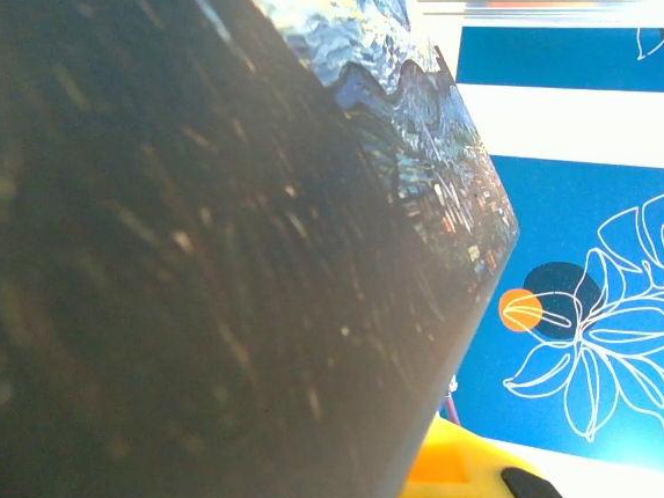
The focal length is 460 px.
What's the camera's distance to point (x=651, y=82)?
66.2 centimeters
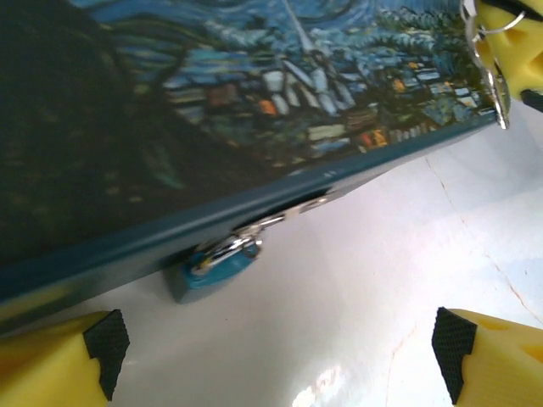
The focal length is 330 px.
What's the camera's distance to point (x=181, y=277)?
11.1 centimeters
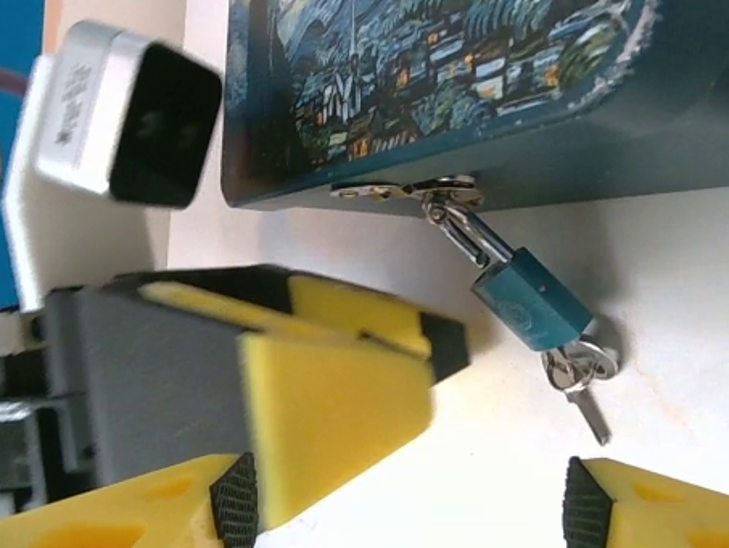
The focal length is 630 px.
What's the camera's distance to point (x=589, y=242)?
16.5 centimeters
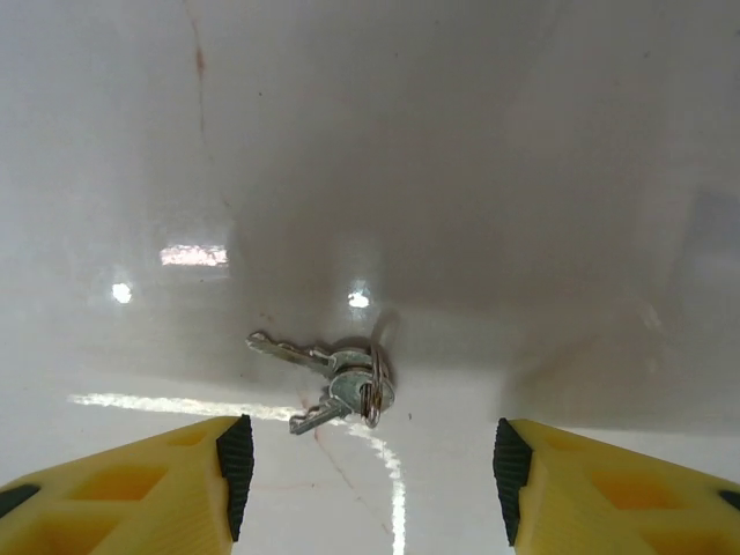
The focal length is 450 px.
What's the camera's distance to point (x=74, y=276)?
9.4 centimeters
